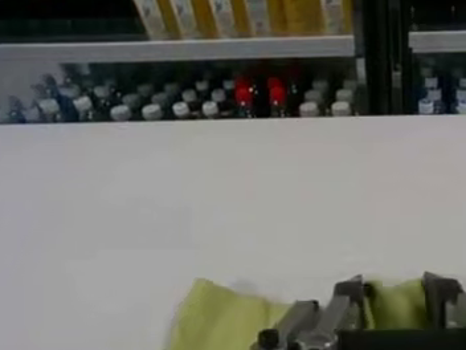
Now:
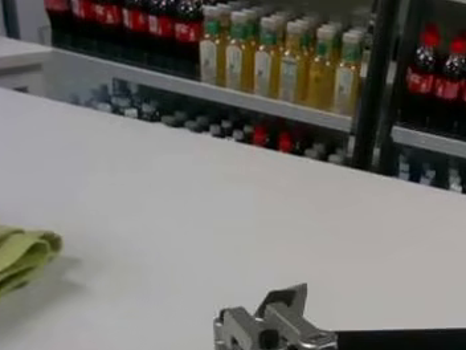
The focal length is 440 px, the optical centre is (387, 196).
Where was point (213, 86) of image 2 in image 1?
[168, 42]
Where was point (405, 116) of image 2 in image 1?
[422, 14]
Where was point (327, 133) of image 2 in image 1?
[328, 63]
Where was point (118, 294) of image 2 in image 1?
out of view
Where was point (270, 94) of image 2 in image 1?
[241, 32]
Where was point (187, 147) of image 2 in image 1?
[110, 152]
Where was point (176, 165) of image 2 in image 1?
[91, 192]
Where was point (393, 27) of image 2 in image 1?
out of view
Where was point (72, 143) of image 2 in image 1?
out of view
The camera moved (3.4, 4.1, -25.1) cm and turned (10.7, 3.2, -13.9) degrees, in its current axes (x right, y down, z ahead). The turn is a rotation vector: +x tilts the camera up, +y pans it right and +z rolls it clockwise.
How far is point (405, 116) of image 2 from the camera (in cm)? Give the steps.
Same point in image 1: (422, 14)
Lens distortion: small
With the camera's turn undone = (422, 14) rotated by (-10.7, -3.2, 13.9) degrees = (427, 114)
Parallax in x = 427 - 405 = 22 px
Pixels from centre = 427 - 387 = 40 px
Depth = (focal length * move right - pixels from centre * move ahead) / parallax = (440 * 3.4 - 40 * (-25.1)) / 22 = (1496 - (-1004)) / 22 = 2500 / 22 = 113.6 cm
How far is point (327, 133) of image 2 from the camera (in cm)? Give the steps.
Same point in image 1: (328, 63)
Lens distortion: small
With the camera's turn undone = (328, 63) rotated by (-10.7, -3.2, 13.9) degrees = (329, 135)
Parallax in x = 329 - 327 = 2 px, too small to triangulate
Depth: about 136.0 cm
